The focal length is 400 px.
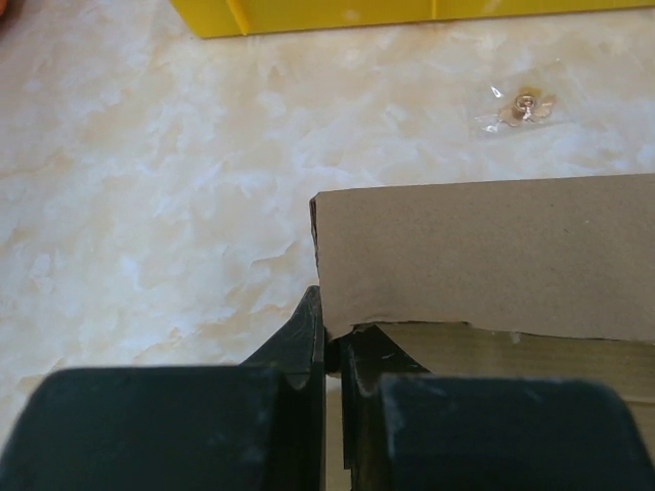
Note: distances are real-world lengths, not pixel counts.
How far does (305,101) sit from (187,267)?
0.409 ft

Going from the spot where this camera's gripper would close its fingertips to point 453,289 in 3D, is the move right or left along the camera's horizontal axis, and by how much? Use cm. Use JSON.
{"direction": "right", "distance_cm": 3.3}

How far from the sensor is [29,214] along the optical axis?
0.27 m

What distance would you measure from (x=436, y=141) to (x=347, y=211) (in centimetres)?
11.9

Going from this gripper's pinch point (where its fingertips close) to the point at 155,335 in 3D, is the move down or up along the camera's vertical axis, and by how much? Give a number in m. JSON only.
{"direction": "down", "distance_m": 0.029}

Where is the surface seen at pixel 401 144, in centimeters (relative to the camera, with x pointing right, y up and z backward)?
(3.9, 5.8, -22.6)

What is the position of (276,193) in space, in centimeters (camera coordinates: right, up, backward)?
(-3.2, 3.0, -23.2)

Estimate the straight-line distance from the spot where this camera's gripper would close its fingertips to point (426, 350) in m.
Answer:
0.06

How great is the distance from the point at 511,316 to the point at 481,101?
0.519 feet

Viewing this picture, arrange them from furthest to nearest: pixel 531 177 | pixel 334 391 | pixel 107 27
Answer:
1. pixel 107 27
2. pixel 531 177
3. pixel 334 391

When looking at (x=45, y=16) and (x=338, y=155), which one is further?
(x=45, y=16)

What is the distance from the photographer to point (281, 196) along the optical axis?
0.758 feet

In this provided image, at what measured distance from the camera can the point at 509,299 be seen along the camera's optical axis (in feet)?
0.36

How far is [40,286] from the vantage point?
0.24m

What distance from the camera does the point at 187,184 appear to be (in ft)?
0.82

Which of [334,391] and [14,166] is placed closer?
[334,391]

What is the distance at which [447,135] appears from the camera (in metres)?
0.22

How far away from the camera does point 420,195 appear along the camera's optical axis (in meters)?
0.13

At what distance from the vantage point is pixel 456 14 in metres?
0.24

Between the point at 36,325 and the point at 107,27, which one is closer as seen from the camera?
the point at 36,325

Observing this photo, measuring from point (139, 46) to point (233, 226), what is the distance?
0.607 ft

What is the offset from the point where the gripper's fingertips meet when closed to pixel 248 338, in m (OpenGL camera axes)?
(-0.044, -0.028, -0.057)

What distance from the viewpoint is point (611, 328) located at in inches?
4.21

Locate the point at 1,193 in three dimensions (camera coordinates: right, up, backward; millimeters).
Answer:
(-236, 37, -281)

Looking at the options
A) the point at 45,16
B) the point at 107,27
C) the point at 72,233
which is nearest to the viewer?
the point at 72,233

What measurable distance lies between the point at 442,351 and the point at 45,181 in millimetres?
283

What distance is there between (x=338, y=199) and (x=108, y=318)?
0.17 m
